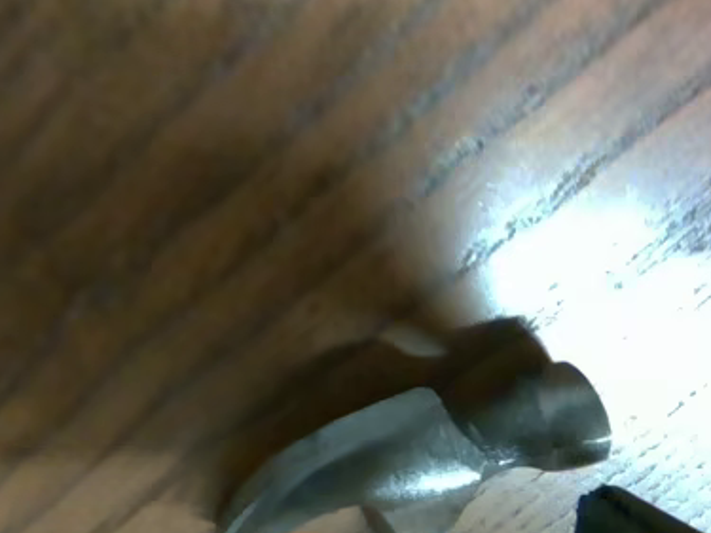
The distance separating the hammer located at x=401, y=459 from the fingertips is 2.2 centimeters.
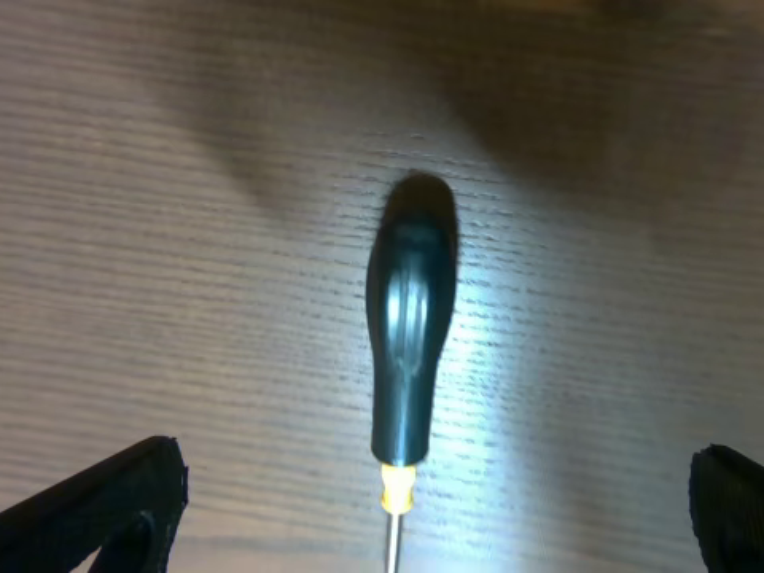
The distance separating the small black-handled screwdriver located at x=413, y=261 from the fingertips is 5.3 centimeters.
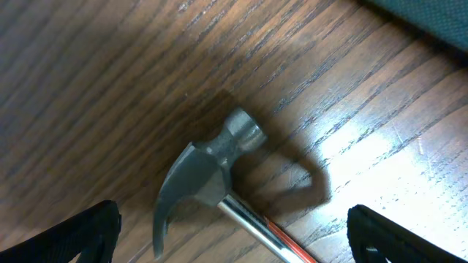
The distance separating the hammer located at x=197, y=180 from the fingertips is 2.1 centimeters.
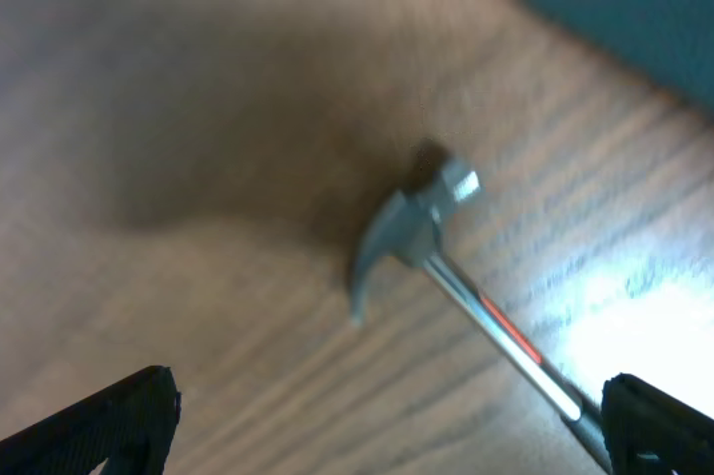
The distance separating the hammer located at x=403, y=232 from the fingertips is 7.3 centimeters.
